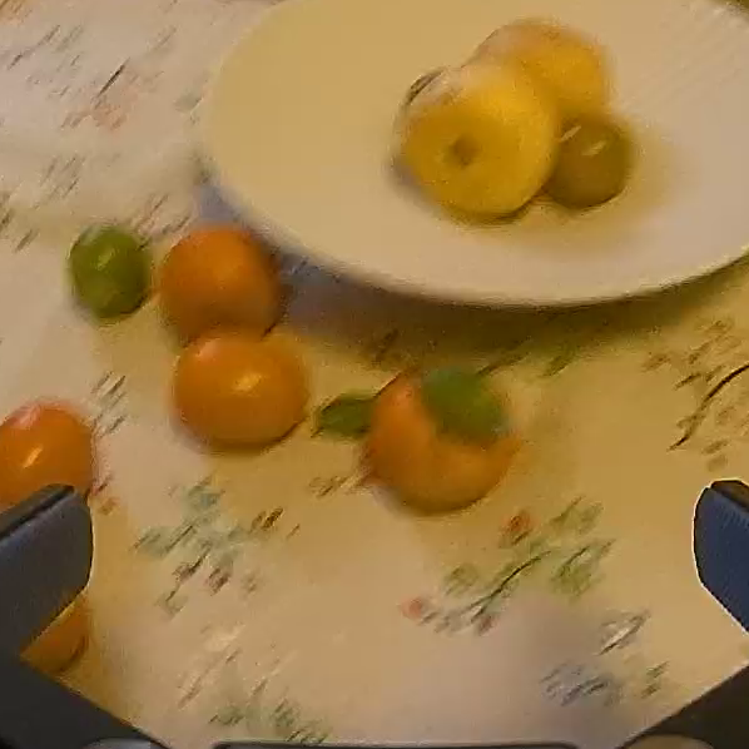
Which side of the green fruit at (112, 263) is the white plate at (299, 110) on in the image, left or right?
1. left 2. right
2.
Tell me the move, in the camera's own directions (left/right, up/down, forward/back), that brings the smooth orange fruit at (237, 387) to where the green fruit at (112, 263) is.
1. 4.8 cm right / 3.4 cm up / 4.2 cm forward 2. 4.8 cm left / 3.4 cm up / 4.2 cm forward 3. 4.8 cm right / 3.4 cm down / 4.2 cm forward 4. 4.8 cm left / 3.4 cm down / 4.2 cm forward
2.
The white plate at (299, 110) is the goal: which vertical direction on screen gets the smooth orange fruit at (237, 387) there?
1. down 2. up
2.
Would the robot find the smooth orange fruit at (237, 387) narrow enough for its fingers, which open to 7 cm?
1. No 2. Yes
2.
